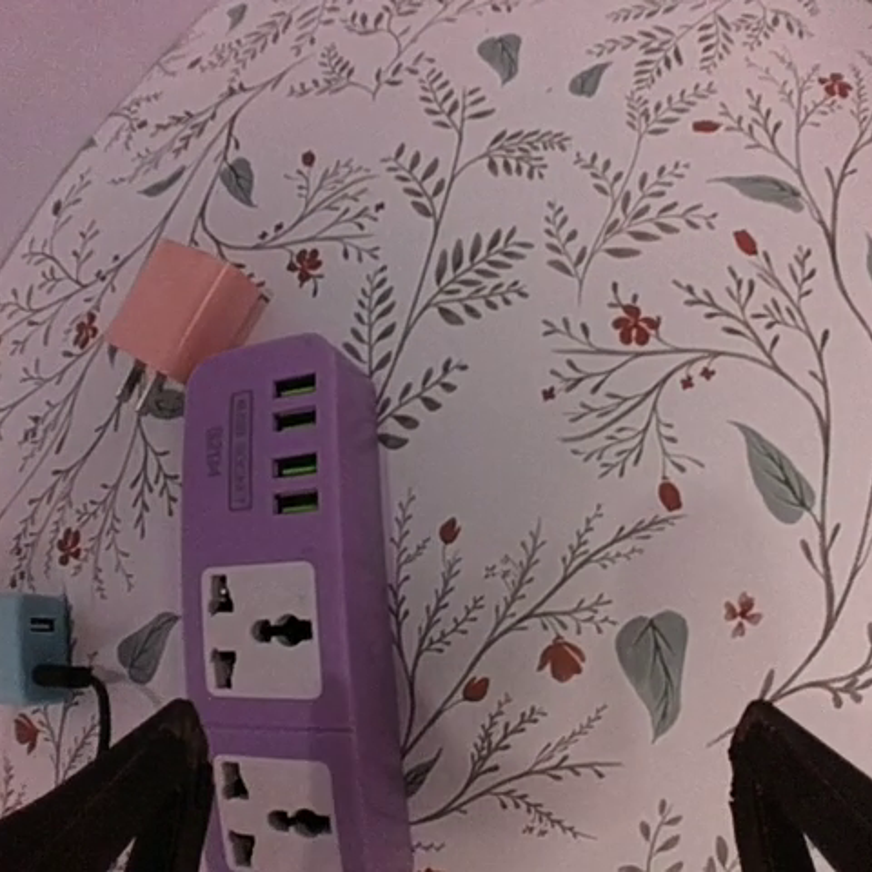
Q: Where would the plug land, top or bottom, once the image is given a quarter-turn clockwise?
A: top
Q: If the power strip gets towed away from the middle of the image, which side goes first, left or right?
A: left
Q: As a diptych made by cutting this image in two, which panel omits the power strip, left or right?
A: right
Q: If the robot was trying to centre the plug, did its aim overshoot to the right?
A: yes
